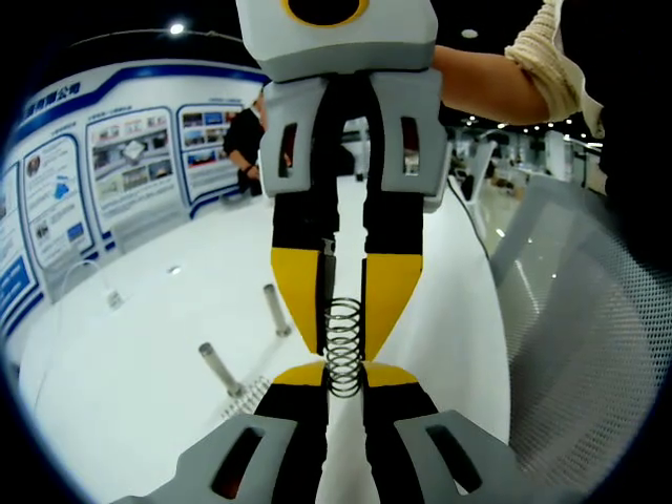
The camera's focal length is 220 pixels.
Prompt: So which is further, the spot at (347, 232) or the spot at (264, 318)?
Response: The spot at (347, 232) is the more distant one.

Prompt: I'm trying to tell which is farther from the camera, the spot at (467, 407) or the spot at (521, 206).
Response: The spot at (521, 206) is deeper.

Prompt: How far does the camera sit from the spot at (173, 277)? A rough figure will do.
Response: It's 369 millimetres away.

Prompt: Please tell me the depth of the spot at (270, 225) as seen from the camera. A rough figure will do.
Response: About 618 millimetres.

